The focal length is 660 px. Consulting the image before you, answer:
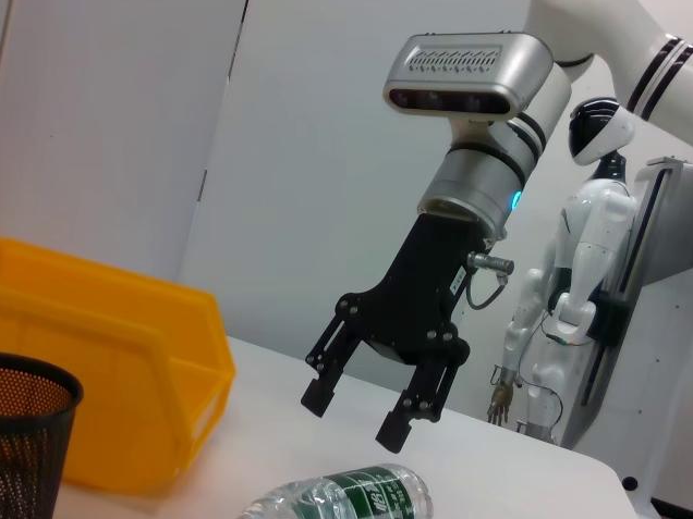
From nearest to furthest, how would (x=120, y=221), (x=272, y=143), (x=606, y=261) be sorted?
(x=120, y=221) → (x=272, y=143) → (x=606, y=261)

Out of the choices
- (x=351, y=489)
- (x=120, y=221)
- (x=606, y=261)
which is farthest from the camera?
(x=606, y=261)

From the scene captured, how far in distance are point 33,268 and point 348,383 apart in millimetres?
395

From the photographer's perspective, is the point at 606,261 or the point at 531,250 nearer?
the point at 606,261

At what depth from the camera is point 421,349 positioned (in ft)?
1.396

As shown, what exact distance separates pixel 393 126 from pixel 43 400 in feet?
2.008

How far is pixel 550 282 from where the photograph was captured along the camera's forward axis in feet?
6.935

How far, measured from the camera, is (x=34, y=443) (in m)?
0.306

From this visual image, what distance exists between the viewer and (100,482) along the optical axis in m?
0.439

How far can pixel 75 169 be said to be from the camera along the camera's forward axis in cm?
61.5

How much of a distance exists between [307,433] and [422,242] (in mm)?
260

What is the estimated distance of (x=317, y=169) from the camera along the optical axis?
2.895 ft

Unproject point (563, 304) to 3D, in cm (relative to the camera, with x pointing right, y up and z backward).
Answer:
(60.5, -12.5, -186.5)

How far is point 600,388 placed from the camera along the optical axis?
193.7 cm

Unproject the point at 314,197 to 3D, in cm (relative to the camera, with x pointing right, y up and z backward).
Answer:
(-4.3, 8.4, -88.9)

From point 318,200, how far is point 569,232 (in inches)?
51.62

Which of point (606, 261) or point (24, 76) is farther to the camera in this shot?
point (606, 261)

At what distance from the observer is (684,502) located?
105.81 inches

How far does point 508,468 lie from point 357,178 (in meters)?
0.408

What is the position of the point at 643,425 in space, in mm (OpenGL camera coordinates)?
(853, -480, -1936)

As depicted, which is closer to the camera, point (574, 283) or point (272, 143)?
point (272, 143)

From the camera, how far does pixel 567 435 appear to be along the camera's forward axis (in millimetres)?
1956

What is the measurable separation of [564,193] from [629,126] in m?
0.596
